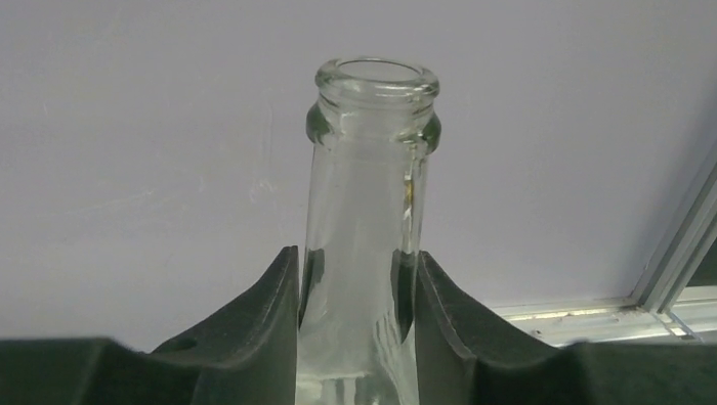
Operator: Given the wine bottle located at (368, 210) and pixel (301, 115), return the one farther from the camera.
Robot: pixel (301, 115)
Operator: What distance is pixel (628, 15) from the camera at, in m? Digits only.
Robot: 0.323
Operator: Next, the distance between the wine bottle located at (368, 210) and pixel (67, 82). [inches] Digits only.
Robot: 10.6
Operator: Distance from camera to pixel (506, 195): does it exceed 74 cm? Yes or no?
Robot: no
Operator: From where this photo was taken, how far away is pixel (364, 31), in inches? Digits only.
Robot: 11.9
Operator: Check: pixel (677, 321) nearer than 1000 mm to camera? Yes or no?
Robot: yes
